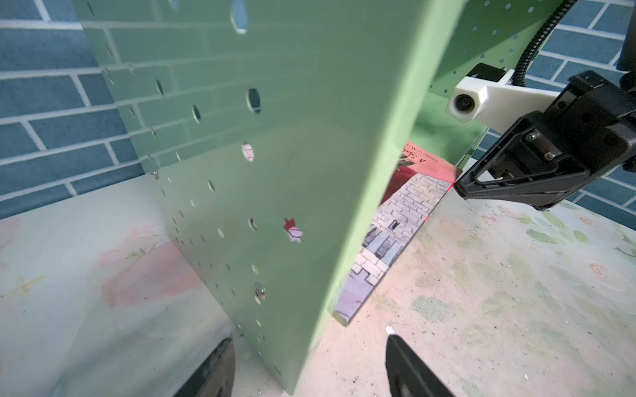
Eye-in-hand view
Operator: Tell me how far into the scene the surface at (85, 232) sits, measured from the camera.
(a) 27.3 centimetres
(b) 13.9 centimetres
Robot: a
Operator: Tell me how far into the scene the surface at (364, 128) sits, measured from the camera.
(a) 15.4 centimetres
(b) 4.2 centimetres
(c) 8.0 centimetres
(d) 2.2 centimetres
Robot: b
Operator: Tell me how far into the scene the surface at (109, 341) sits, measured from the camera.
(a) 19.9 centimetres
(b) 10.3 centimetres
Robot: a
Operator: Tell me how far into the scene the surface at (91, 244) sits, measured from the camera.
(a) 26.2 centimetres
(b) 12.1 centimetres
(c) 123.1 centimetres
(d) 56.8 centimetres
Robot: a
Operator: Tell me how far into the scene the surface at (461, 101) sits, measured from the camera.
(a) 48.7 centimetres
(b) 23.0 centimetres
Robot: b
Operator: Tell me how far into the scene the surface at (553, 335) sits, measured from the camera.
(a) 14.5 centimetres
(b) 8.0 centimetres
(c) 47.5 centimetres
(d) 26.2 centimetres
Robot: d
